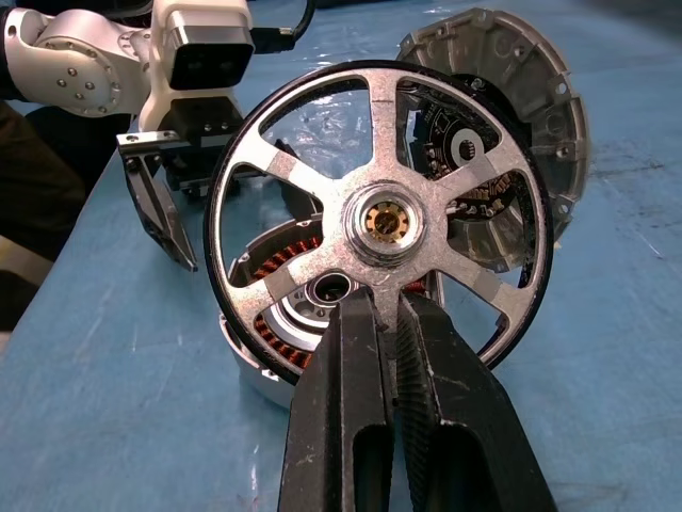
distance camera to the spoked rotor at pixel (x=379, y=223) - 0.09 m
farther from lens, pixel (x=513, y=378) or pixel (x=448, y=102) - Pixel (x=513, y=378)
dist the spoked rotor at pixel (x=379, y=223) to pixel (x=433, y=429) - 0.05 m
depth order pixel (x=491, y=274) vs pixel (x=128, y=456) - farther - Pixel (x=128, y=456)
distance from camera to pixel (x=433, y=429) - 0.06 m
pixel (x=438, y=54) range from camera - 0.13 m
